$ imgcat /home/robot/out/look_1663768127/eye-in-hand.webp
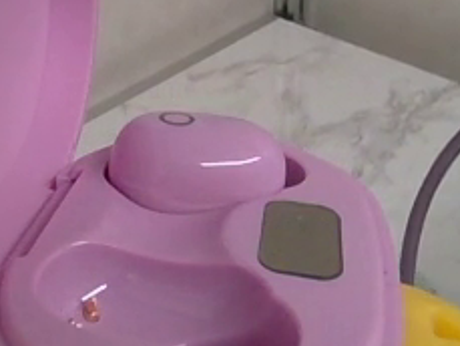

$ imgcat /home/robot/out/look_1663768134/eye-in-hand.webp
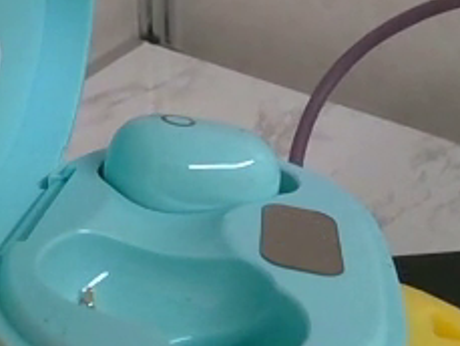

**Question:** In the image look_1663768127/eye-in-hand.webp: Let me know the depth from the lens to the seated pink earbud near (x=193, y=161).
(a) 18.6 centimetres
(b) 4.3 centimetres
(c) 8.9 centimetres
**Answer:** c

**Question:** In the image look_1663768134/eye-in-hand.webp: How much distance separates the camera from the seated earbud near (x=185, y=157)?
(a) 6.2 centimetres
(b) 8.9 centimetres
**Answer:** b

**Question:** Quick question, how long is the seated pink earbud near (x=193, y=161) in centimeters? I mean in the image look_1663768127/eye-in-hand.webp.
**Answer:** 2.1 centimetres

